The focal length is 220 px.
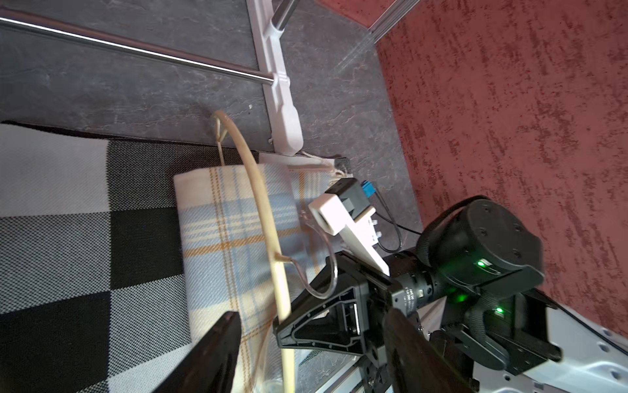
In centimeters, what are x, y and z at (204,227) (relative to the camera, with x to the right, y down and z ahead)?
(-12.6, 3.5, 25.9)

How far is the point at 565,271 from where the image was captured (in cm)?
46.2

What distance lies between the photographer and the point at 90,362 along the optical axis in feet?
0.648

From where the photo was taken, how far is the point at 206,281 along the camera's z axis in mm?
248

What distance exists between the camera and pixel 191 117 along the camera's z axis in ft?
1.006

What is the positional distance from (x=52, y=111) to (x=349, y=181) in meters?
0.309

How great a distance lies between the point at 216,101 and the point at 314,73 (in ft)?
0.783

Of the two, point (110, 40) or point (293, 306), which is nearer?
point (293, 306)

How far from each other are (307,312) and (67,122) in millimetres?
305

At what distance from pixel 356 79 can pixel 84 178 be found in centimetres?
55.6

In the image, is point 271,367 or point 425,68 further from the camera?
point 425,68

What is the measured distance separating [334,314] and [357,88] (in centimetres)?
51.3

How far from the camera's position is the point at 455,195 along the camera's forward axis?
1.982 ft

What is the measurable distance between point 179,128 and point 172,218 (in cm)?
11.5

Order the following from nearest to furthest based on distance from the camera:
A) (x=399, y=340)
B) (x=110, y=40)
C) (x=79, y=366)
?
(x=399, y=340) → (x=79, y=366) → (x=110, y=40)

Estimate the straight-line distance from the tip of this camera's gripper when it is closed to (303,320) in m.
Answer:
0.112

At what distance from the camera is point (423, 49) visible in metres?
0.624

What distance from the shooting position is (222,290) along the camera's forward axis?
0.256 meters

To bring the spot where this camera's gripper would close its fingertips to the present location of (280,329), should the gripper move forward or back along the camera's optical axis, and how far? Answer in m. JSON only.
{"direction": "forward", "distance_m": 0.096}

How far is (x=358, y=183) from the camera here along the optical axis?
20.0cm

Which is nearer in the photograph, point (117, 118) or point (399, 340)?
point (399, 340)

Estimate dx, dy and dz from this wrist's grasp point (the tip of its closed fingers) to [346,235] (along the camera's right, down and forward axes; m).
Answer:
(0.032, -0.015, 0.111)

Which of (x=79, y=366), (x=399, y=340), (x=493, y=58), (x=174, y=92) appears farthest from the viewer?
(x=493, y=58)

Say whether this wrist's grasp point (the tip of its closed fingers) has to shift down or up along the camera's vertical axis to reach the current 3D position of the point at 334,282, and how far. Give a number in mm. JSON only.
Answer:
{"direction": "down", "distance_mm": 24}

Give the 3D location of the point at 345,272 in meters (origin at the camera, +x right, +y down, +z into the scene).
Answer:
(0.033, 0.070, 0.212)

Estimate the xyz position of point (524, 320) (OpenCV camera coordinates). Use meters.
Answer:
(0.205, 0.113, 0.211)

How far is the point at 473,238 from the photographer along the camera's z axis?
0.177 meters
